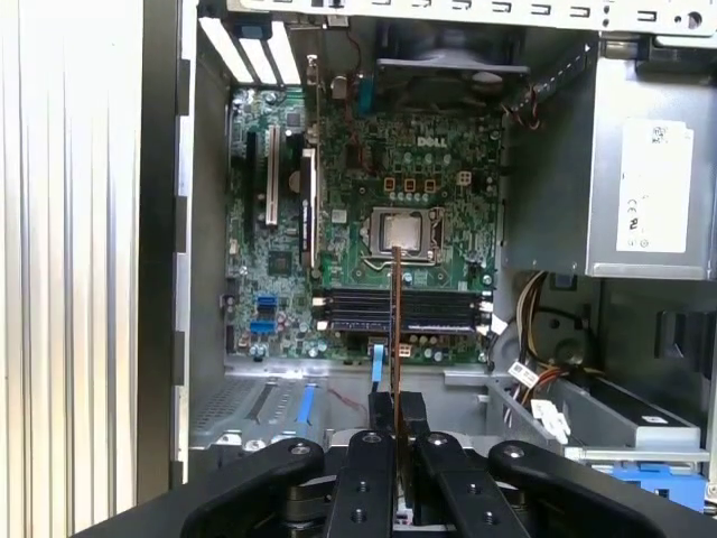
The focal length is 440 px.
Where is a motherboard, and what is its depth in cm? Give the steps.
Position in the image: (401, 179)
Edge pixels: (228, 222), (495, 234)
Span in the image = √((495 - 228)² + (234 - 222)²) = 267 px
Actual span ≈ 24.5 cm
Distance from the camera = focal length · actual span / span in the image = 440 · 24.5 / 267 = 40.4 cm
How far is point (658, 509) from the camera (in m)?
0.08
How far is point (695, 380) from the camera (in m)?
0.28
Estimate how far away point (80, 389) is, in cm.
41.8
